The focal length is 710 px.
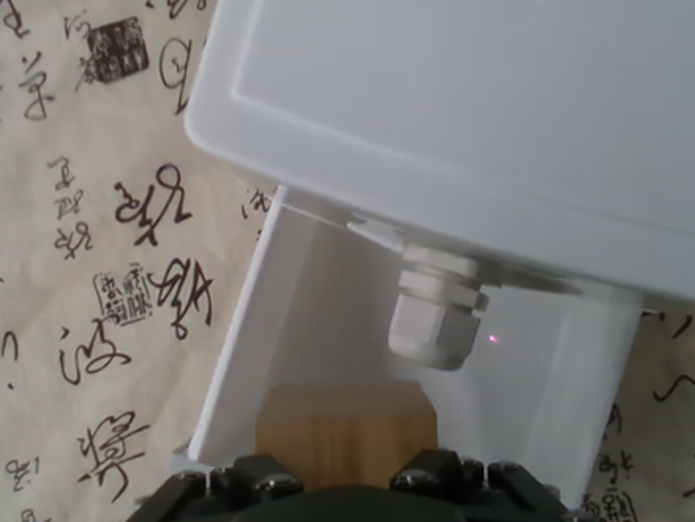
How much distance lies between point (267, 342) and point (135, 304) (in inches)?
2.99

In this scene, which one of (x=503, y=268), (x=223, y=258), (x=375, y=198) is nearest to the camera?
(x=375, y=198)

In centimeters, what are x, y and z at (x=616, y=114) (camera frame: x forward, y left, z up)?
(17.6, -6.7, 3.6)

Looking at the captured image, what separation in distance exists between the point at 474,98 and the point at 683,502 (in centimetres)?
26.4

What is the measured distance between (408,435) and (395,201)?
0.06 metres

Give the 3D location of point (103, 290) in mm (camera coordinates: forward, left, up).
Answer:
(386, 131, -16)

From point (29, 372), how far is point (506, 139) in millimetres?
309

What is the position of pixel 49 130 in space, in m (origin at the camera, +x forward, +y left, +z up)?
(0.396, 0.163, 0.071)

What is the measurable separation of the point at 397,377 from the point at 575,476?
110 millimetres

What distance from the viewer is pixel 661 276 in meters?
0.17

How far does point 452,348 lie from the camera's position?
207 mm

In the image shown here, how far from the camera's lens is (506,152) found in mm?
179

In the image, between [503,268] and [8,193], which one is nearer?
[503,268]

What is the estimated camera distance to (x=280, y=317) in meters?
0.37

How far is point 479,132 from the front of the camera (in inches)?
7.07

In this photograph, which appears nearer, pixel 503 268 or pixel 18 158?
pixel 503 268

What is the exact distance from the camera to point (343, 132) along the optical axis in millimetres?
183

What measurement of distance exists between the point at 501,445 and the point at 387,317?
0.09 m

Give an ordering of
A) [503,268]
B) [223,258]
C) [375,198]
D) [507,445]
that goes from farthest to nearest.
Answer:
[223,258] → [507,445] → [503,268] → [375,198]

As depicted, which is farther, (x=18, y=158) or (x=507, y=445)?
(x=18, y=158)

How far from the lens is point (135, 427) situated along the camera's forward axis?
1.240 ft

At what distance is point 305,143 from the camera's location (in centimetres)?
18.4

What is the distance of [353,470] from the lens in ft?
0.48
